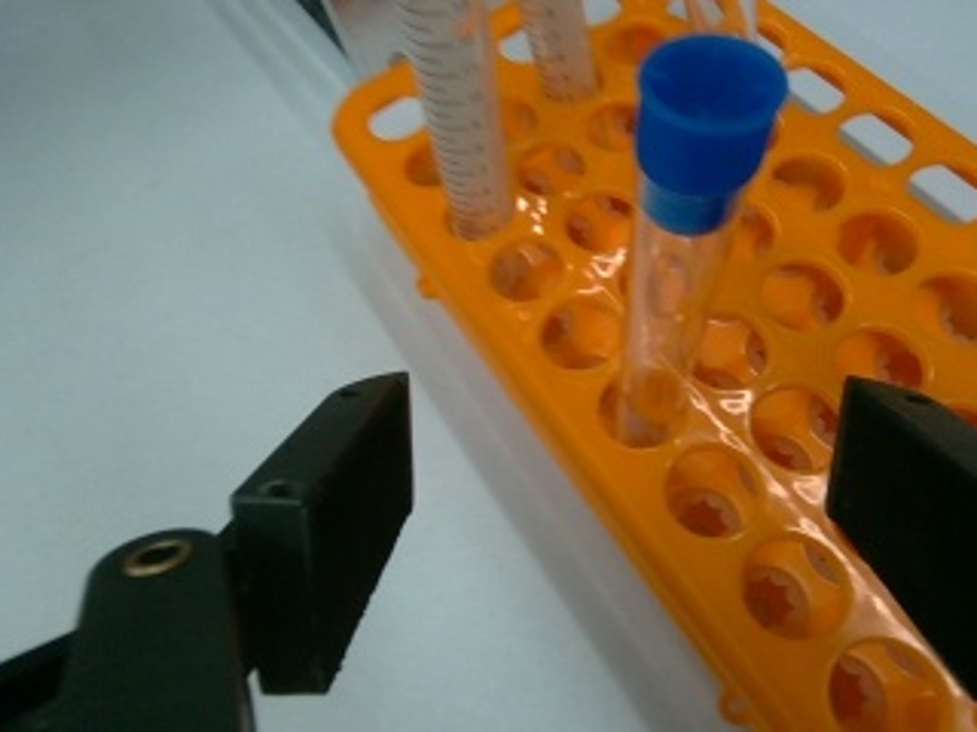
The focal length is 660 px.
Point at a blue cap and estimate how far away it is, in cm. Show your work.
Location: (715, 83)
Endpoints: (636, 131), (767, 139)
Size in pixels = sqrt((767 - 636)**2 + (139 - 131)**2) = 131 px
Actual size ~ 1.4 cm
Depth = focal length * actual size / size in pixels = 660 * 1.4 / 131 = 7.1 cm
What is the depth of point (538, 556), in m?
0.177
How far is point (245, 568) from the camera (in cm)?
6.6
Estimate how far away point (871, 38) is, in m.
0.245
